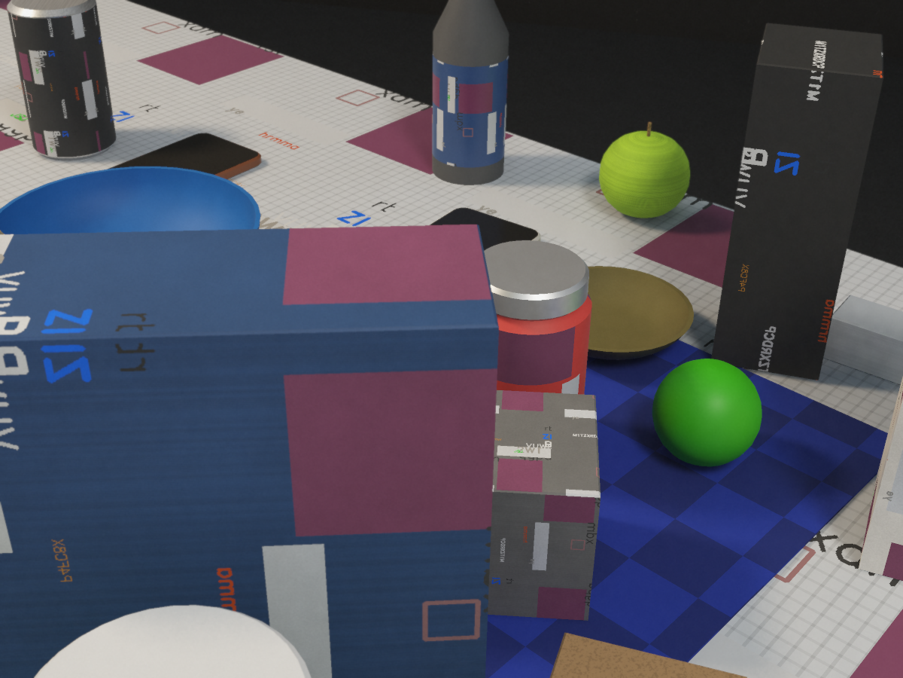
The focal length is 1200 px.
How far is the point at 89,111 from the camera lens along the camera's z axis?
948 mm

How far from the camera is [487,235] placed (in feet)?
2.771

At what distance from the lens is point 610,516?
0.607 meters

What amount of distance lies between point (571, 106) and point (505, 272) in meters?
2.252

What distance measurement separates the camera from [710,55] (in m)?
3.081

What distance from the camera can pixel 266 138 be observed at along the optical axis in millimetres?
1007

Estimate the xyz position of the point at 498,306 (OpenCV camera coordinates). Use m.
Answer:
(0.023, -0.016, 0.583)

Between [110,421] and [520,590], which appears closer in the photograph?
[110,421]

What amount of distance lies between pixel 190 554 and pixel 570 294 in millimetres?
258

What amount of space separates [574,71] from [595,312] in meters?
2.307

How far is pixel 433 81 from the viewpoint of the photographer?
0.912 metres

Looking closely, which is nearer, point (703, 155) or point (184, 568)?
point (184, 568)

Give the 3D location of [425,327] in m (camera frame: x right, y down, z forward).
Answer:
(-0.007, -0.003, 0.345)

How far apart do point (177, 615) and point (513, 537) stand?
0.683ft

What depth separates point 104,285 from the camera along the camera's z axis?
36.2 centimetres

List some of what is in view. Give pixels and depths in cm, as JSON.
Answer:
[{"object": "can", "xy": [63, 77], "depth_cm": 92.5}, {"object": "box", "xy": [797, 196], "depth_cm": 65.6}]

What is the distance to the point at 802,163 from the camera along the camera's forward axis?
64.6 centimetres

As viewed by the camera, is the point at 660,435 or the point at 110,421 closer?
the point at 110,421
